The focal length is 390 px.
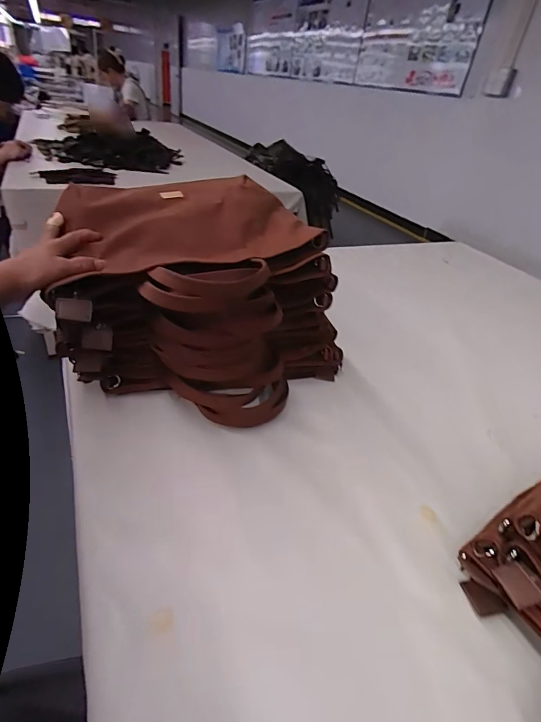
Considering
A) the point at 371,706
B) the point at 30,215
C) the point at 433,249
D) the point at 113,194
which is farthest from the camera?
the point at 30,215

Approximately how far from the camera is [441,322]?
3.322 ft

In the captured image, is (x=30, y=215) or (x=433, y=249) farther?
(x=30, y=215)

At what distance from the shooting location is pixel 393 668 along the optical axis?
1.145 feet

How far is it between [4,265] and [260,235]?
31.1 cm

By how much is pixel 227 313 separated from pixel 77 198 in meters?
0.272

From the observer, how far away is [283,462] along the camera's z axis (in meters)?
0.499

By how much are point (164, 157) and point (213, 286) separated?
1687 millimetres

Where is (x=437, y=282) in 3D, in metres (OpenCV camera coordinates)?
(0.451, -0.211, 1.060)

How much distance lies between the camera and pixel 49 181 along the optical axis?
1.318 metres

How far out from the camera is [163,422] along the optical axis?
52.1 centimetres

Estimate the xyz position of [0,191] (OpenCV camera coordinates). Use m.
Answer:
(-0.853, -0.535, 1.236)

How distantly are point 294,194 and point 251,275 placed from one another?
1462 mm

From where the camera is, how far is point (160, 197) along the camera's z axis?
1.792 ft

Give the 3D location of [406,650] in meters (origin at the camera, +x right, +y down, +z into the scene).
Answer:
(0.123, 0.261, 0.353)

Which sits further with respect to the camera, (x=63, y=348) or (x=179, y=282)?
(x=63, y=348)

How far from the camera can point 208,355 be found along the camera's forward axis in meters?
0.444

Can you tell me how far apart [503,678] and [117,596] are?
0.330m

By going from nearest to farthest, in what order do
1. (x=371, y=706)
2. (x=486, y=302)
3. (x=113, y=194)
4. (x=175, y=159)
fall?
(x=371, y=706) < (x=113, y=194) < (x=486, y=302) < (x=175, y=159)

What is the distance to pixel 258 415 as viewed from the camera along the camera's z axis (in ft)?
1.674

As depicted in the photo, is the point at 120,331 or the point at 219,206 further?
the point at 219,206

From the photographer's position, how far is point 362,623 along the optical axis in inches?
14.70

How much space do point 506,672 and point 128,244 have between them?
1.880 ft
